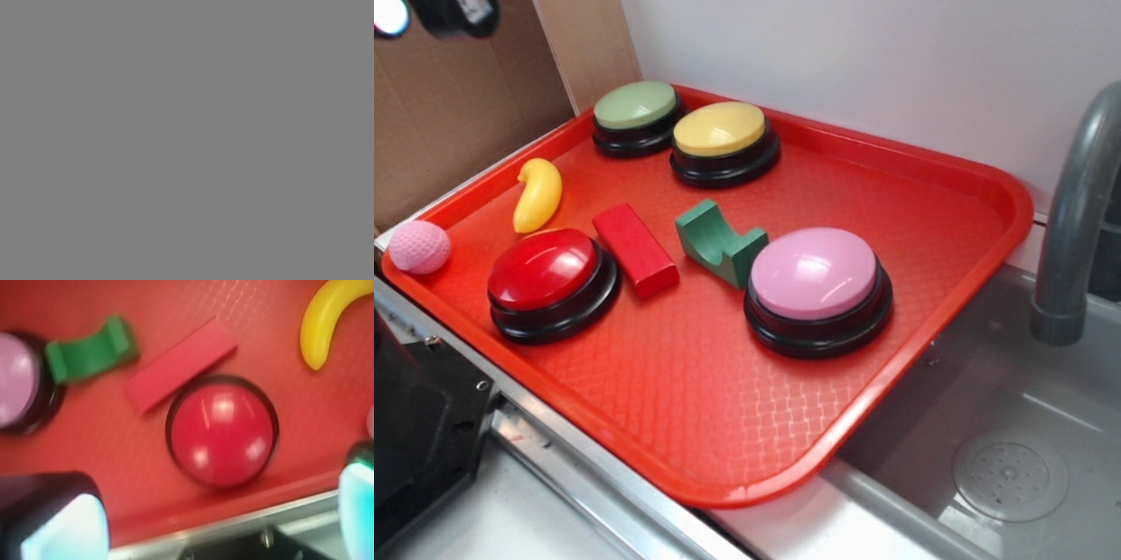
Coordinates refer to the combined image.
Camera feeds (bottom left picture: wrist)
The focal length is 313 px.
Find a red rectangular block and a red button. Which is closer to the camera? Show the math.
Red rectangular block: pixel (181, 366), depth ≈ 24.8 cm
Red button: pixel (221, 430), depth ≈ 22.5 cm
Compare the depths: 22.5 < 24.8
Closer to the camera: red button
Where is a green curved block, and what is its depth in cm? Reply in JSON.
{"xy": [88, 348], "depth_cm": 25.0}
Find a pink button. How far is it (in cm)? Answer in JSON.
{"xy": [0, 382], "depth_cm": 23.4}
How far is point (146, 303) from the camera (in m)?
0.265
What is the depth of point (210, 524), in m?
0.243
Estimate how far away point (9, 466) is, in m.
0.257
